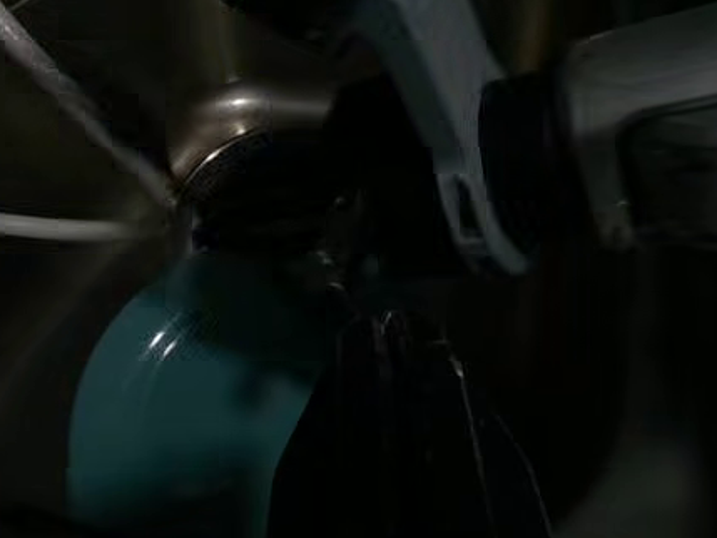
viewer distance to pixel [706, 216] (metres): 0.177
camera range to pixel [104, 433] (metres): 0.364
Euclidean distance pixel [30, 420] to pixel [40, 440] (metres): 0.017
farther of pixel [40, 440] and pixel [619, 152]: pixel [40, 440]
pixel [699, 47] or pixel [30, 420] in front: pixel [699, 47]
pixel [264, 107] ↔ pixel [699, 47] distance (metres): 0.472
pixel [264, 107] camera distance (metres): 0.598
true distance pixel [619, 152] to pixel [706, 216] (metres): 0.028
